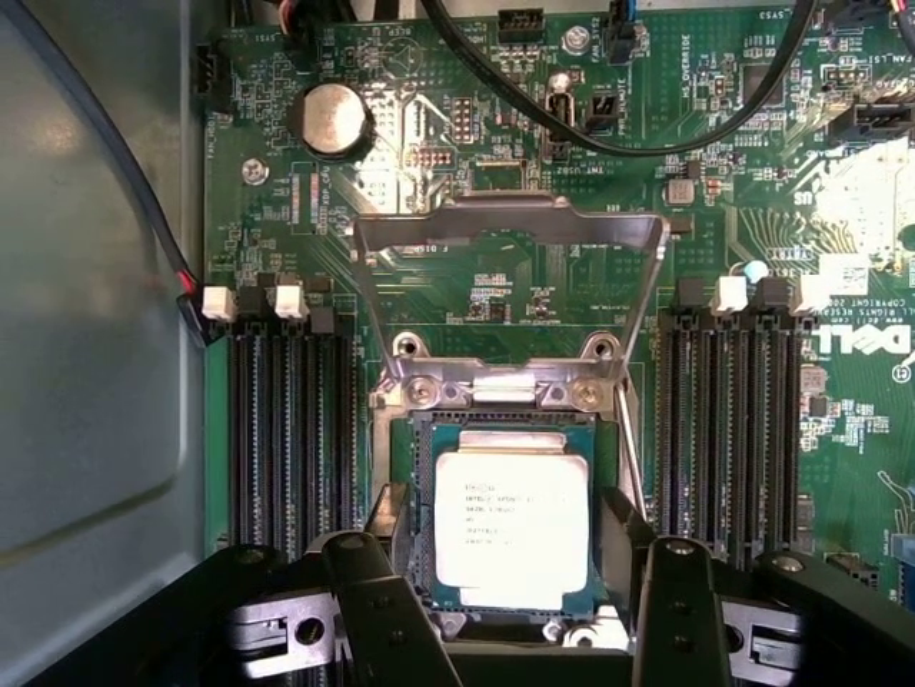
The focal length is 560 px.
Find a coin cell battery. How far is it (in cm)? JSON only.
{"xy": [330, 118], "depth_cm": 16.1}
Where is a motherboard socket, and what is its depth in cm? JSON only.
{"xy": [502, 408], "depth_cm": 15.9}
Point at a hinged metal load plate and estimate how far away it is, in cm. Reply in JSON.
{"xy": [508, 228], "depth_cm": 10.4}
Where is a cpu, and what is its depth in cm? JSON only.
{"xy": [511, 528], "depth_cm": 15.5}
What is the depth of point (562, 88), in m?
0.148
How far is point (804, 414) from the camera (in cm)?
15.7
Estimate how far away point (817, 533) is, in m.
0.157
